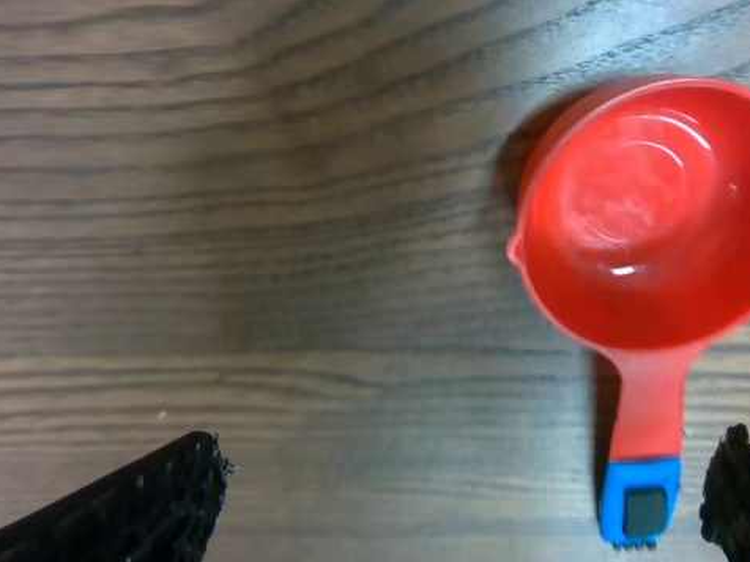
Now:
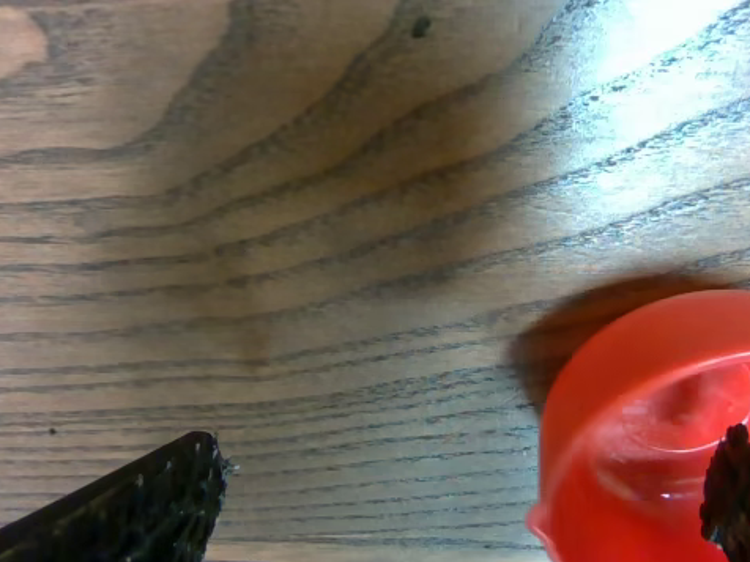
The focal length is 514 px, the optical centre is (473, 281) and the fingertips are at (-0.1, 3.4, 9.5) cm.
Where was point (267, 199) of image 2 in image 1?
[313, 46]
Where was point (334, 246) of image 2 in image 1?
[364, 86]
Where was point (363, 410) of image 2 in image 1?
[384, 228]
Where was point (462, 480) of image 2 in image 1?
[464, 289]
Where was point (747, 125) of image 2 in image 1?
out of view
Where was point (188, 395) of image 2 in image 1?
[247, 219]
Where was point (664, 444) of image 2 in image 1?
[617, 234]
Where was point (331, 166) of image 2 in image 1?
[363, 17]
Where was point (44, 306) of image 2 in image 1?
[136, 142]
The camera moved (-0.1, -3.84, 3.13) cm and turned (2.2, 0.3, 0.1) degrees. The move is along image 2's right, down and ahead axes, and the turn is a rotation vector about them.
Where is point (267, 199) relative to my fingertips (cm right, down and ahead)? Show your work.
In image 1: (313, 46)
Lens distortion: small
Without the rotation = (313, 46) rotated by (-2.2, -0.3, -0.1) degrees = (312, 69)
Parallax in y = 69 - 199 = -130 px
Pixels from centre = 69 - 281 = -212 px
Depth = (focal length * move down - pixels from centre * move ahead) / parallax = (514 * (-3.84) - (-212) * 3.13) / (-130) = (-1973.76 - (-663.56)) / (-130) = -1310.2 / (-130) = 10.1 cm
Right of the camera = (x - centre x) * depth / focal length = (267 - 473) * 10.1 / 514 = -4.0 cm
Down from the camera = (y - centre y) * depth / focal length = (199 - 281) * 10.1 / 514 = -1.6 cm
Offset = (right, down, depth) - fingertips = (-4.0, -1.6, 10.1) - (-0.1, 3.4, 9.5) = (-3.9, -5.0, 0.6) cm
Between the fingers? no
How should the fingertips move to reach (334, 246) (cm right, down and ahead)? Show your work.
In image 1: (364, 86)
Lens distortion: small
Without the rotation = (364, 86) rotated by (-2.2, -0.3, -0.1) degrees = (362, 108)
Parallax in y = 108 - 246 = -138 px
Pixels from centre = 108 - 281 = -173 px
Depth = (focal length * move down - pixels from centre * move ahead) / parallax = (514 * (-3.84) - (-173) * 3.13) / (-138) = (-1973.76 - (-541.49)) / (-138) = -1432.27 / (-138) = 10.4 cm
Right of the camera = (x - centre x) * depth / focal length = (334 - 473) * 10.4 / 514 = -2.8 cm
Down from the camera = (y - centre y) * depth / focal length = (246 - 281) * 10.4 / 514 = -0.7 cm
Offset = (right, down, depth) - fingertips = (-2.8, -0.7, 10.4) - (-0.1, 3.4, 9.5) = (-2.7, -4.1, 0.9) cm
Between the fingers? no
